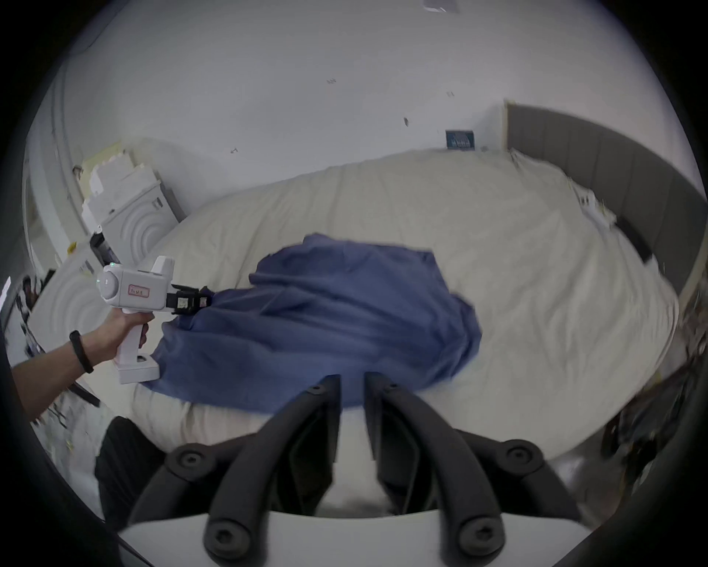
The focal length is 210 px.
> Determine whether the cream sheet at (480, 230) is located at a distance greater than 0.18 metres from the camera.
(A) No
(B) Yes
B
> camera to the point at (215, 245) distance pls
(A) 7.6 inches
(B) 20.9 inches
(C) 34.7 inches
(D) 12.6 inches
B
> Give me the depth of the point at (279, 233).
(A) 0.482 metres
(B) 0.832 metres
A
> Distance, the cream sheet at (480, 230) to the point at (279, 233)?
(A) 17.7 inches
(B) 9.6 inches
A
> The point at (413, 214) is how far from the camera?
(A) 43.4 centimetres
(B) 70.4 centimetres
A
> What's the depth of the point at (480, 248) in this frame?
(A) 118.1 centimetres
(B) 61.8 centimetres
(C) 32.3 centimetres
C
